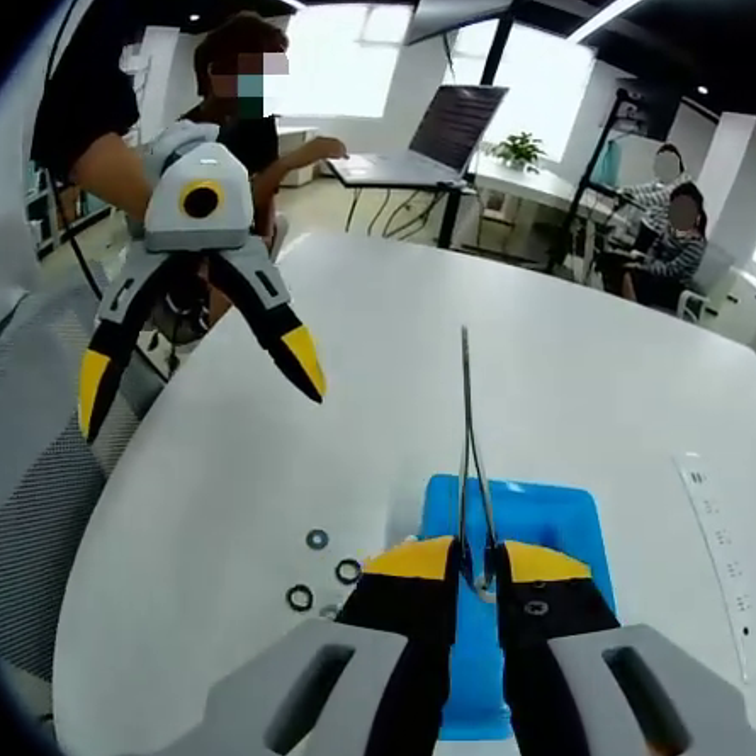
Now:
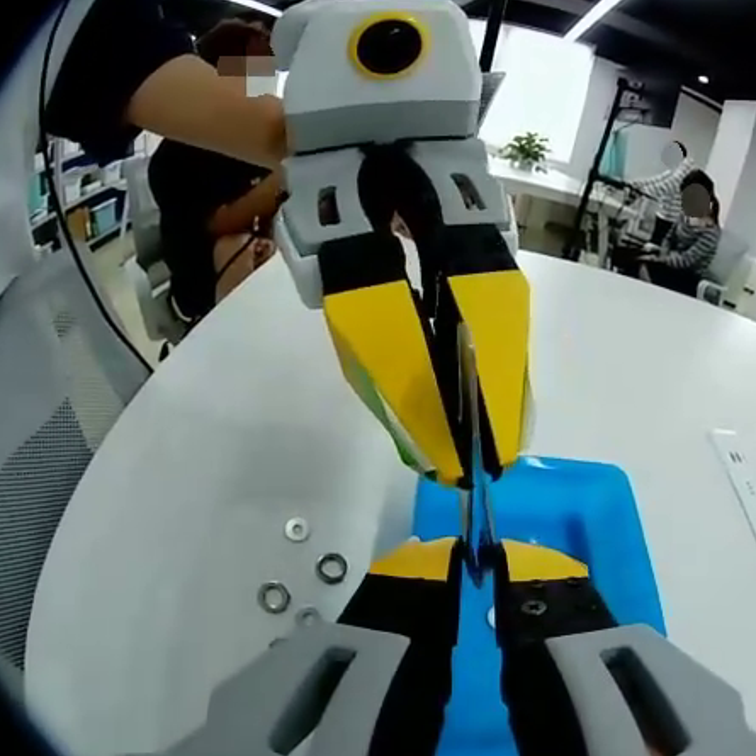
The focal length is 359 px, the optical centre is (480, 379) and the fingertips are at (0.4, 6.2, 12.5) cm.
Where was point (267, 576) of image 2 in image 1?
[292, 579]
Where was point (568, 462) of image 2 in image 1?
[542, 488]
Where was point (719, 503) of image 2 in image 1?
[677, 521]
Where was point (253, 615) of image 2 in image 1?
[280, 613]
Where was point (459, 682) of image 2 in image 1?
[456, 681]
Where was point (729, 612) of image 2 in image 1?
[678, 616]
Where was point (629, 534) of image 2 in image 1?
[592, 548]
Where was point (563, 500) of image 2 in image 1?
[538, 517]
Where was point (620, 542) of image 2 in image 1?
[584, 555]
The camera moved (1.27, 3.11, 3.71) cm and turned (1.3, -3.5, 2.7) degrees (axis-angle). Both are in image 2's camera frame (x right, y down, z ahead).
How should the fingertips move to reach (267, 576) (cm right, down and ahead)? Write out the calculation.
Match in image 1: (292, 579)
Lens distortion: too large to triangulate
Depth: about 15.2 cm
Right of the camera: about -11.9 cm
Down from the camera: about 11.0 cm
From the fingertips = (right, down, depth) - fingertips = (-11.9, 11.0, 15.2) - (0.4, 6.2, 12.5) = (-12.3, 4.8, 2.7) cm
If I closed now, would that point be between the fingertips? no
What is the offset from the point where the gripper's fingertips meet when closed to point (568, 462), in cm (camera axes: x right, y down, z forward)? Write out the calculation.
Match in image 1: (542, 488)
Lens distortion: small
Without the rotation = (542, 488) rotated by (-1.3, 3.5, -2.7) degrees = (571, 495)
Parallax in y = 495 - 462 = 33 px
Pixels from centre = 495 - 379 = 116 px
Depth = (focal length * move down - pixels from centre * move ahead) / parallax = (359 * 3.11 - 116 * 3.71) / 33 = (1116.49 - 430.36) / 33 = 686.13 / 33 = 20.8 cm
Right of the camera: about 5.3 cm
Down from the camera: about 5.1 cm
From the fingertips = (right, down, depth) - fingertips = (5.3, 5.1, 20.8) - (0.4, 6.2, 12.5) = (4.9, -1.1, 8.3) cm
If I closed now, would that point be between the fingertips? no
